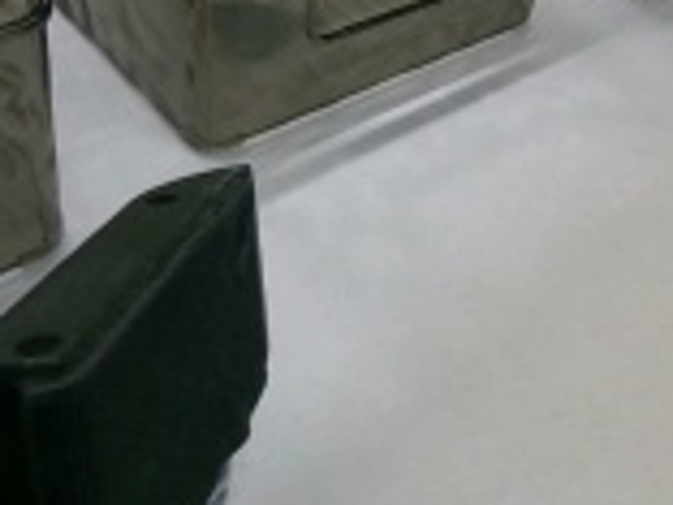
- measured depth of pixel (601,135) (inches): 12.7
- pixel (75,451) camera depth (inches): 2.8
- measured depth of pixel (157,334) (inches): 3.2
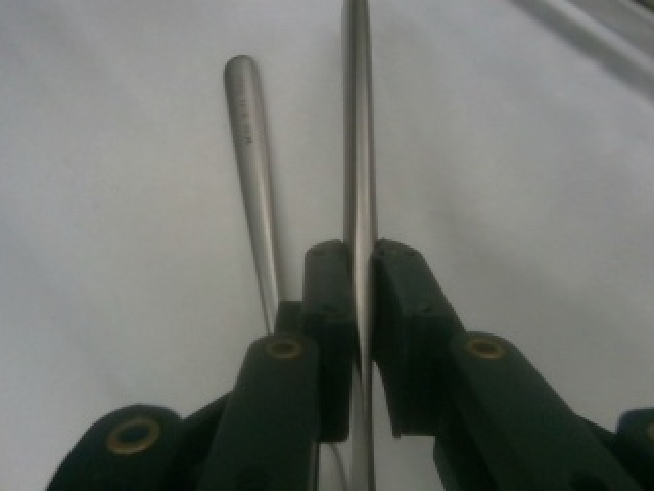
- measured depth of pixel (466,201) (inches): 5.6
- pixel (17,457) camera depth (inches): 5.9
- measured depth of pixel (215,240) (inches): 6.1
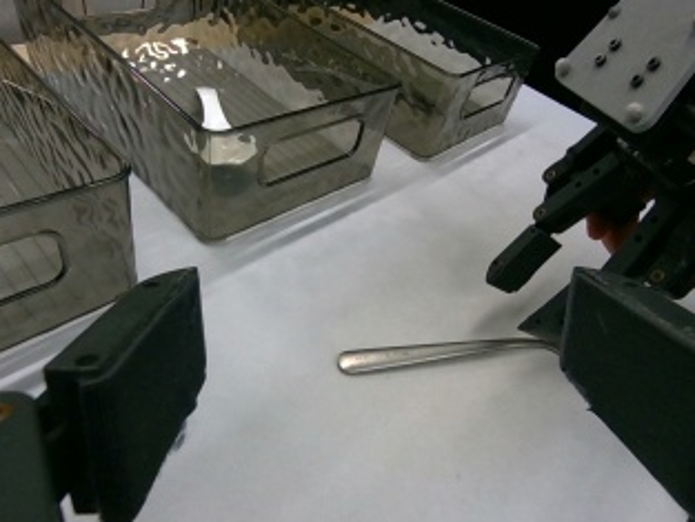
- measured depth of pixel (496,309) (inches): 11.9
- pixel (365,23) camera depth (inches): 22.1
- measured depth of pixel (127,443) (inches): 2.6
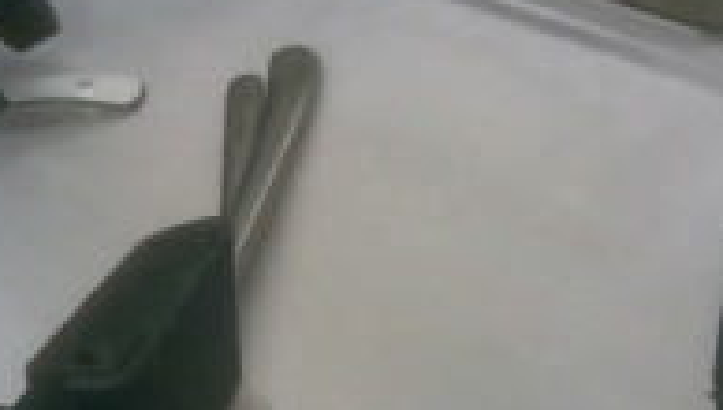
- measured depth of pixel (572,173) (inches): 9.2
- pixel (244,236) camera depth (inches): 9.5
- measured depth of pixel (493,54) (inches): 11.0
